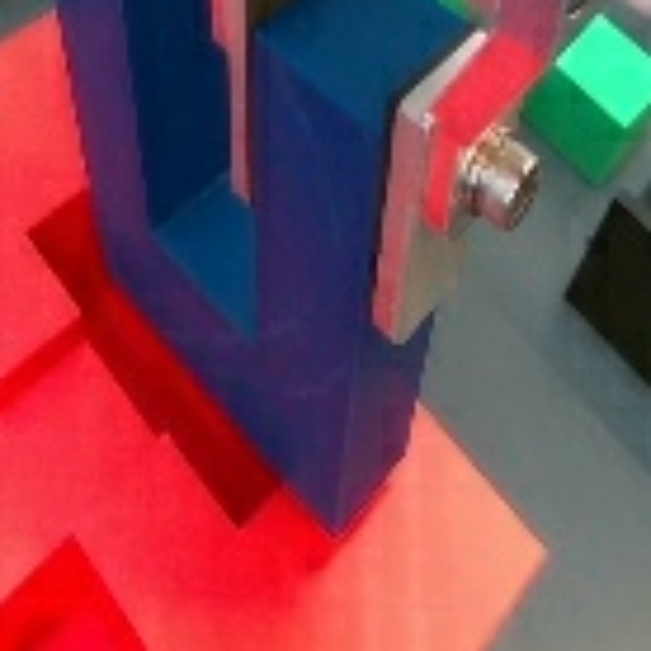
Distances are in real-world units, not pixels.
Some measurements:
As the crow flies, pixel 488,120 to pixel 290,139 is 1.6 inches.
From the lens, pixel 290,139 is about 5.5 inches away.
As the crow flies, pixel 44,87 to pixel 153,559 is 5.6 inches.
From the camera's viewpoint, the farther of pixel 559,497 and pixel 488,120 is pixel 559,497.
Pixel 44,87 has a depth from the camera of 10.4 inches.
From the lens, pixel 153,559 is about 7.7 inches away.
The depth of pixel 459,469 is 8.7 inches.
